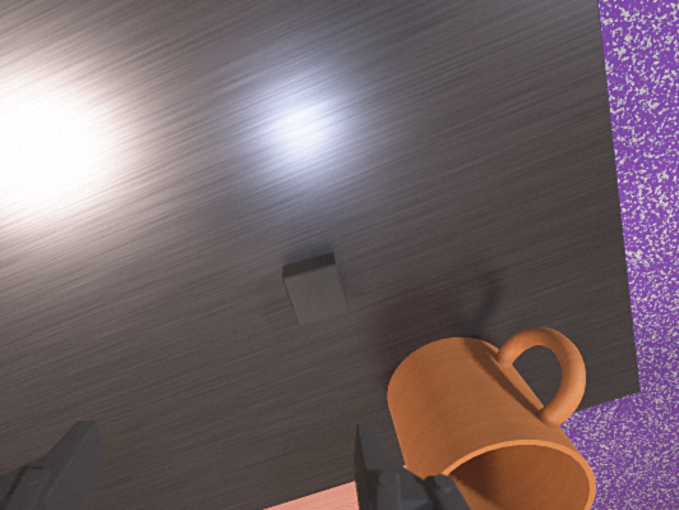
the spot at pixel (212, 214) offset from fingertips (m; count left and up and forward as positive): 0.025, 0.049, 0.113
lateral gap from the fingertips to the mug at (489, 410) (m; positive means left): -0.116
lateral move to align with the spot at pixel (391, 304) (m; positive means left): -0.078
TCP to the mug at (489, 410) along tool axis (m): 0.056
fingers to the spot at pixel (391, 304) forward along the gripper's pointing direction (m): 0.117
